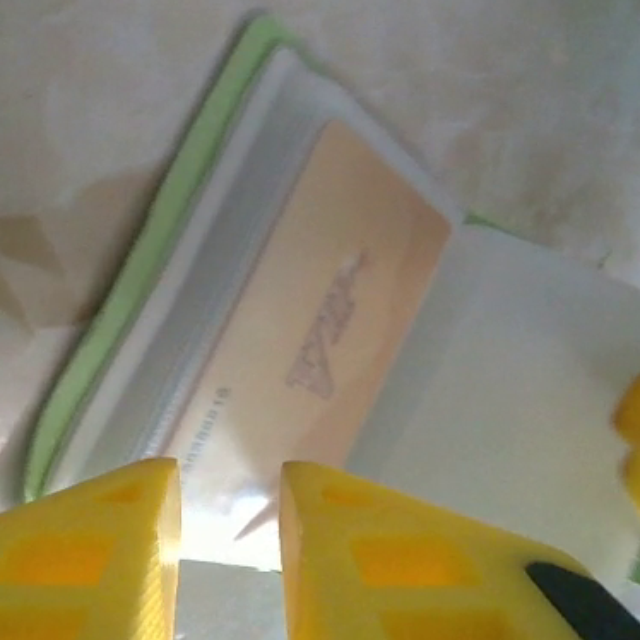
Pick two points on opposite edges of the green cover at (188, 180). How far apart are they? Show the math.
Physical span ≈ 9.5 cm
Edge pixels: (24, 464), (279, 23)
Span in the image = √((279 − 24)² + (464 − 23)²) = 509 px
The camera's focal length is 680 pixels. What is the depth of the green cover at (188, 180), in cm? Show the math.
Depth = focal length × physical span ÷ span in the image = 680 × 9.5 ÷ 509 = 12.7 cm
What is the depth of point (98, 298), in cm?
12.1
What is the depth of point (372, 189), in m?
0.145
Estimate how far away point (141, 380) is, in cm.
12.6
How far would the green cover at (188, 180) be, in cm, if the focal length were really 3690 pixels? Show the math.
Depth = focal length × physical span ÷ span in the image = 3690 × 9.5 ÷ 509 = 68.9 cm
